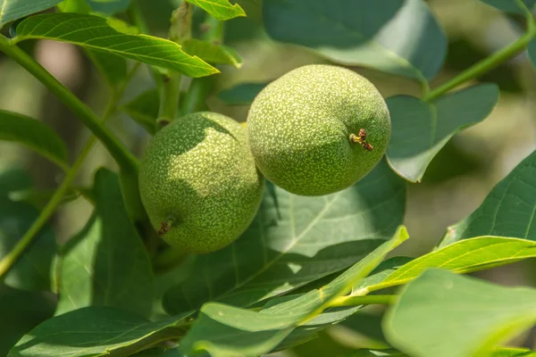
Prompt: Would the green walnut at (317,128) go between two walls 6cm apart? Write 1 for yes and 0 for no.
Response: 1

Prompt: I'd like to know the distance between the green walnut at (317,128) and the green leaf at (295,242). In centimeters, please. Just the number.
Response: 5.6

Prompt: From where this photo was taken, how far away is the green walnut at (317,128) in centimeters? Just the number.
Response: 32.3

